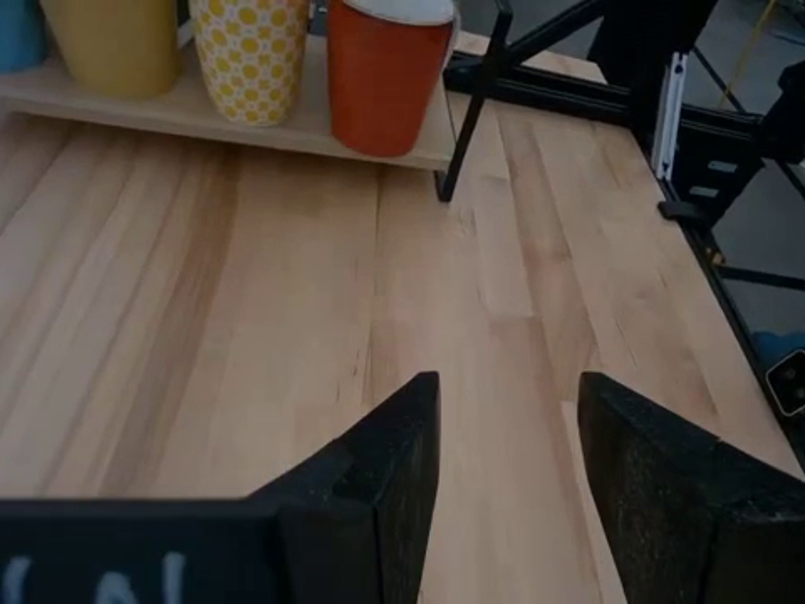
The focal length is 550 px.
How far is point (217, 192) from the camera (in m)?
0.45
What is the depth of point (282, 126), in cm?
45.8
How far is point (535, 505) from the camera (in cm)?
34.3
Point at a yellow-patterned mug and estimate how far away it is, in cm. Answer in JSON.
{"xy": [249, 31], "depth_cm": 38.3}
